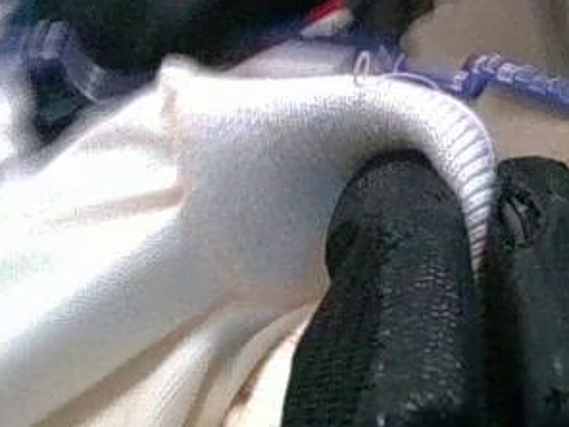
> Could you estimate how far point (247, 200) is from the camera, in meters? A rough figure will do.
0.10
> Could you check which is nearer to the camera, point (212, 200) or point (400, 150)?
point (400, 150)
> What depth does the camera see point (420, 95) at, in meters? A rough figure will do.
0.08
